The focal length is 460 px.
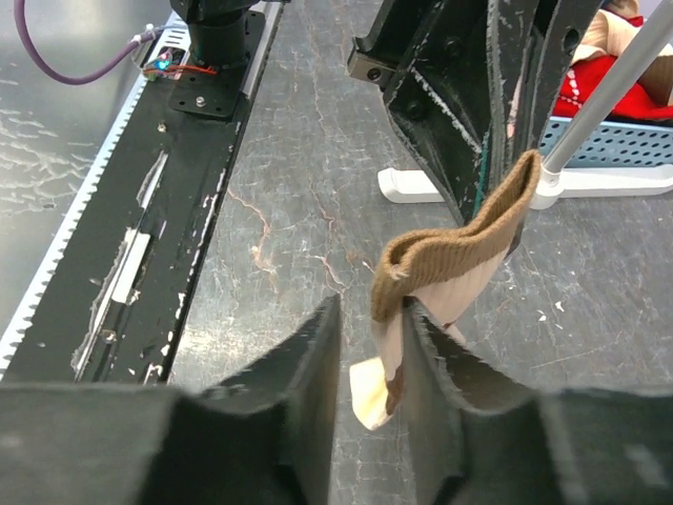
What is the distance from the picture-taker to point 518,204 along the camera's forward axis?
14.0 cm

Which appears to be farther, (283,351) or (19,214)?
(19,214)

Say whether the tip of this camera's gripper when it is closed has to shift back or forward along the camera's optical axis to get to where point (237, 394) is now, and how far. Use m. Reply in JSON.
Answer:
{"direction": "back", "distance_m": 0.076}

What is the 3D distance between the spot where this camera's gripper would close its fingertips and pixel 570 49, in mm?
115

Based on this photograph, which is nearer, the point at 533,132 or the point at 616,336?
the point at 533,132

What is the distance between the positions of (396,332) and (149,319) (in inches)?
12.49

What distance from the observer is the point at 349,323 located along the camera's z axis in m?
0.414

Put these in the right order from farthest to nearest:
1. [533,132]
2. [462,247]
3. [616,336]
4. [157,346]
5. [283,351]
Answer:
[616,336]
[157,346]
[533,132]
[462,247]
[283,351]

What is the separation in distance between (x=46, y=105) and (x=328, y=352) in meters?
0.536

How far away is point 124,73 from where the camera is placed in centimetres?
54.5

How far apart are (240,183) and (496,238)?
38.0 cm

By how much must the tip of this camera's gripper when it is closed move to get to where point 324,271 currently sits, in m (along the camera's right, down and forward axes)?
(-0.022, 0.001, 0.289)

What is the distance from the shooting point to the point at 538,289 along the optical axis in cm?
44.7

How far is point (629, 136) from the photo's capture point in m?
0.473

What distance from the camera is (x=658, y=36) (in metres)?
0.322

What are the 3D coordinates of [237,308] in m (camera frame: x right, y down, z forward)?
(-0.087, 0.050, 0.414)

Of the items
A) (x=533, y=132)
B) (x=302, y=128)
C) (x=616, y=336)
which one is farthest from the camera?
(x=302, y=128)

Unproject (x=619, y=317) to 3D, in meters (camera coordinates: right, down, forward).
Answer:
(0.289, 0.066, 0.438)

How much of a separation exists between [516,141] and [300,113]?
0.423 m

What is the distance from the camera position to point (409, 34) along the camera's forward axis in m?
0.187

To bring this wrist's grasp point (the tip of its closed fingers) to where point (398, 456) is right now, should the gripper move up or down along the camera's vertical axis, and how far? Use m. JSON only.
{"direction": "down", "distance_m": 0.147}

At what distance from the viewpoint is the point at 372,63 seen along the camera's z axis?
0.188 m

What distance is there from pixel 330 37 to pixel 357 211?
28.7 centimetres

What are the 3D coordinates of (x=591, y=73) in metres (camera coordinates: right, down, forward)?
(0.280, -0.197, 0.474)

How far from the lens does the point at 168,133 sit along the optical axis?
503mm

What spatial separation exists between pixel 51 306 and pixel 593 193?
0.559 metres

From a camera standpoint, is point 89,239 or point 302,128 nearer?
point 89,239
